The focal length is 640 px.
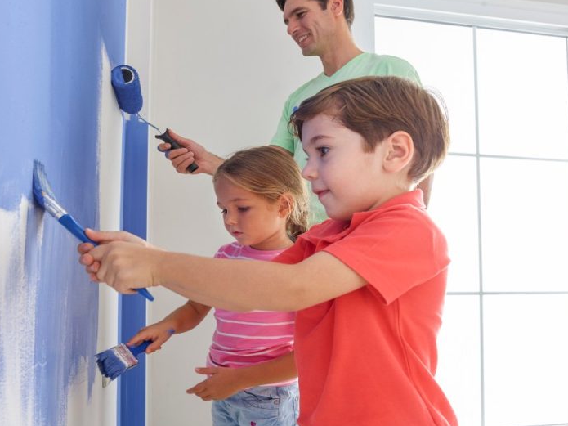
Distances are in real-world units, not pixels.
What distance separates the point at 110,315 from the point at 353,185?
558 mm

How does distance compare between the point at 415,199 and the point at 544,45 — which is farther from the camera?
the point at 544,45

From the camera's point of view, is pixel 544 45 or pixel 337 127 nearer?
pixel 337 127

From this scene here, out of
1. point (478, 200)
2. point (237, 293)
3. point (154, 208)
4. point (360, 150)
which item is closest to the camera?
point (237, 293)

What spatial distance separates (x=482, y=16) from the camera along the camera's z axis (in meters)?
2.55

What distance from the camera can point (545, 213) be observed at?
2.66 metres

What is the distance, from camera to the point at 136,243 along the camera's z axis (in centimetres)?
71

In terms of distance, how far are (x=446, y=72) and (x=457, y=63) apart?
0.06 metres

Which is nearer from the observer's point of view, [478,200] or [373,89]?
[373,89]

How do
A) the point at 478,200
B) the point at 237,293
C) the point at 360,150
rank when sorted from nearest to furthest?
the point at 237,293 < the point at 360,150 < the point at 478,200

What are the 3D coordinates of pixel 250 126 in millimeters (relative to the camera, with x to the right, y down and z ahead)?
(-118, -307, 2284)

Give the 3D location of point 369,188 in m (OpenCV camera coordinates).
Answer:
(0.12, -0.03, 0.88)

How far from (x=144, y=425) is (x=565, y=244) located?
6.33 feet

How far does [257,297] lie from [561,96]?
94.8 inches

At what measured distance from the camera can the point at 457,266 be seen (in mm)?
2577

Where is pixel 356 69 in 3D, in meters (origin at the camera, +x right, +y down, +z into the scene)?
(0.17, -0.34, 1.53)

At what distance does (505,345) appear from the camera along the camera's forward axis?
2596 mm

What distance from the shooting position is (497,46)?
266cm

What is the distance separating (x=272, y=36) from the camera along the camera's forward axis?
2334 mm

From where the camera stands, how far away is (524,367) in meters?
2.60

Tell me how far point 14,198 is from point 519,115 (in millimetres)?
2554

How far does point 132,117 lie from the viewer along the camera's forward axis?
1.43 meters

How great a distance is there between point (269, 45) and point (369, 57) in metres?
0.86
